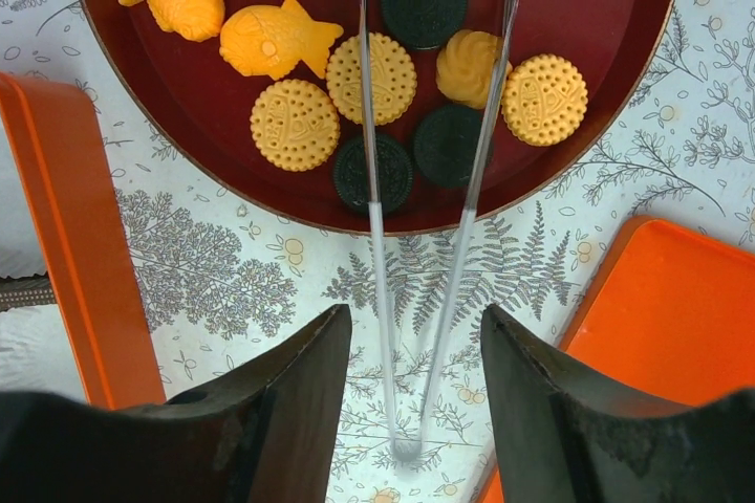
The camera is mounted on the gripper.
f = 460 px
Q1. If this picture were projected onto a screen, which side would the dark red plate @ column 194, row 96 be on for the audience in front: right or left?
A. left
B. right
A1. A. left

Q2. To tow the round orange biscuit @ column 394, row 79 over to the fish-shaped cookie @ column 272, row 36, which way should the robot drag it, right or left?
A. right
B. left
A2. B. left

